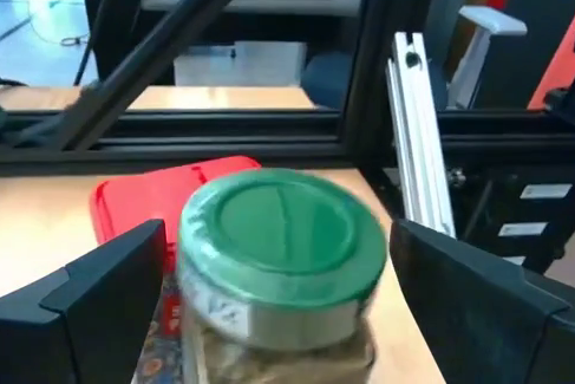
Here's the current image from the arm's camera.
The red container at [137, 195] stays put; if you carried the green-lidded jar at [279, 242] there, would you move it right or left across the image?
Left.

What depth direction, closer to the camera or farther from it, takes the green-lidded jar at [279, 242] to the red container at [137, 195]?
Farther.

